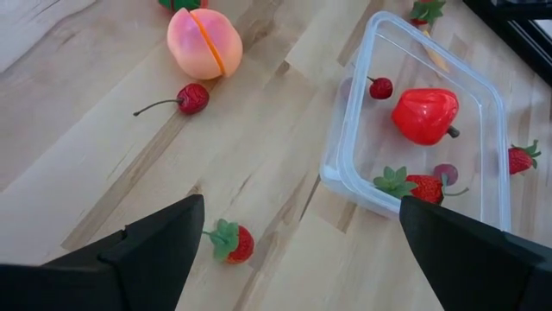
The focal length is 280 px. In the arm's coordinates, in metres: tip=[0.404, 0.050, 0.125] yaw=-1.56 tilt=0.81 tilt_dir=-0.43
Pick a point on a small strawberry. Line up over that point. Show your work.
Small strawberry: pixel (233, 244)
Spot straight below the gripper: (237, 233)
Error right in the image ≈ -0.003 m
Error up in the image ≈ -0.007 m
Image right, in the arm's axes = (cos(yaw), sin(yaw)) = (cos(-1.56), sin(-1.56)) = (0.011, -1.000)
Image up, in the arm's axes = (-sin(yaw), cos(yaw)) = (1.000, 0.011)
Move = error right × image right + error up × image up = -0.003 × (0.011, -1.000) + (-0.007) × (1.000, 0.011) = (-0.007, 0.003) m
Target = tip + move = (0.404, 0.050) + (-0.007, 0.003) = (0.397, 0.053) m
Distance to move = √((-0.007)² + 0.003²) = 0.008 m
Lined up already (within 0.02 m)? 0.008 < 0.02, so yes
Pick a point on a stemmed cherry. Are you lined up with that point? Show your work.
Stemmed cherry: pixel (191, 98)
Spot straight below the gripper: (237, 233)
Error right in the image ≈ -0.041 m
Error up in the image ≈ 0.096 m
Image right, in the arm's axes = (cos(yaw), sin(yaw)) = (cos(-1.56), sin(-1.56)) = (0.011, -1.000)
Image up, in the arm's axes = (-sin(yaw), cos(yaw)) = (1.000, 0.011)
Move = error right × image right + error up × image up = -0.041 × (0.011, -1.000) + 0.096 × (1.000, 0.011) = (0.096, 0.042) m
Target = tip + move = (0.404, 0.050) + (0.096, 0.042) = (0.500, 0.092) m
Distance to move = √(0.096² + 0.042²) = 0.105 m
Lined up (within 0.02 m)? 0.105 ≥ 0.02, so no
